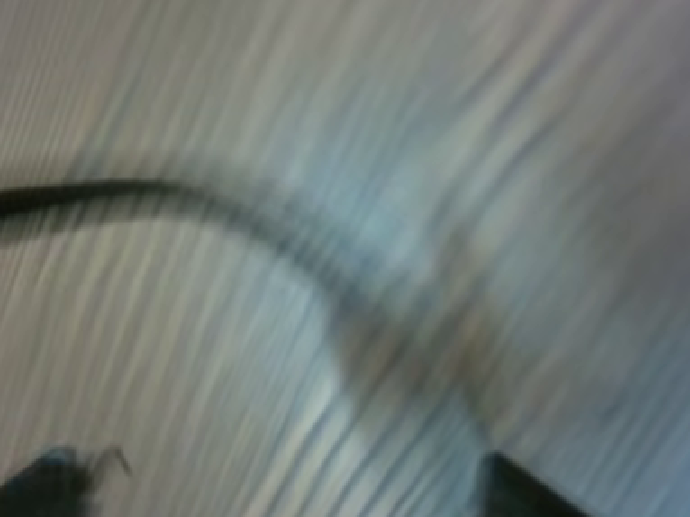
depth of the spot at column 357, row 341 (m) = 0.191
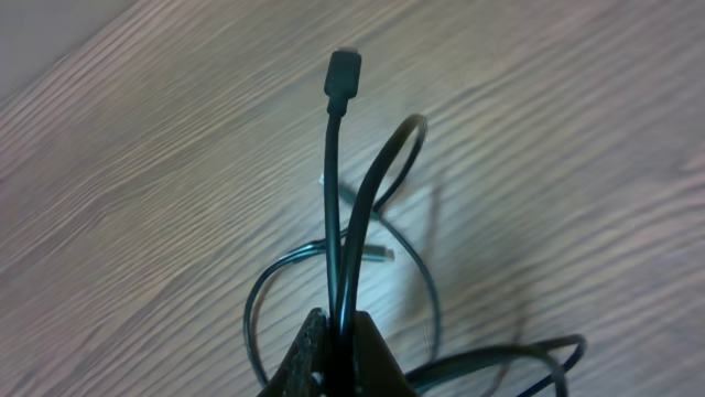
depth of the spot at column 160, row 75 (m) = 0.325
